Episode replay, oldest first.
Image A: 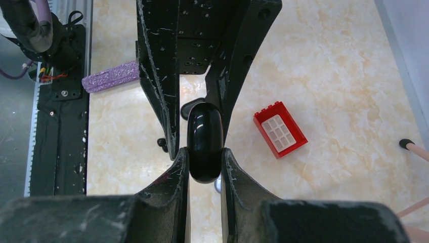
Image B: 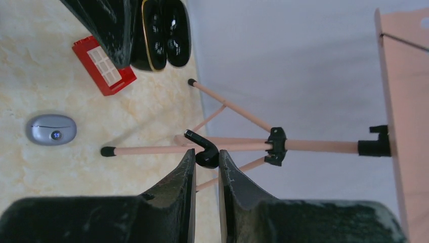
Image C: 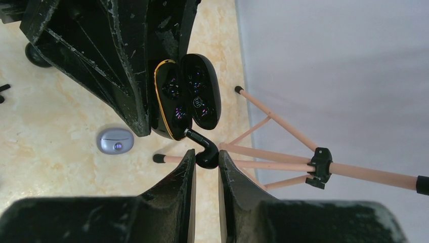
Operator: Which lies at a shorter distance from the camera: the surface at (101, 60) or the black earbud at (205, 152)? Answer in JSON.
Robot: {"value": "surface at (101, 60)"}
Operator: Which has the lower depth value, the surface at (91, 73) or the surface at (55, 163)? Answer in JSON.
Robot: {"value": "surface at (91, 73)"}
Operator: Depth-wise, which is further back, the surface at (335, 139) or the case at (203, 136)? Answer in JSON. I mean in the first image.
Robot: {"value": "surface at (335, 139)"}
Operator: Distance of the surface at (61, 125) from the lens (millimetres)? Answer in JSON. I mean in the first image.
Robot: {"value_mm": 489}
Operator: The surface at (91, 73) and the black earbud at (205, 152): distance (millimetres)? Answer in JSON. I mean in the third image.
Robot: {"value_mm": 84}
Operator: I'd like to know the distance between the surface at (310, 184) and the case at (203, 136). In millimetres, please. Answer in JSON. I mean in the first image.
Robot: {"value_mm": 380}
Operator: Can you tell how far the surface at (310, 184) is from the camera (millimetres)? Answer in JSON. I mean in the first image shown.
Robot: {"value_mm": 436}
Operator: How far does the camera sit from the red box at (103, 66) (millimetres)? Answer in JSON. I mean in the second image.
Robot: {"value_mm": 411}
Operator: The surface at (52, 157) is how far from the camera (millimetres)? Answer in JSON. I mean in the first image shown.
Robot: {"value_mm": 471}
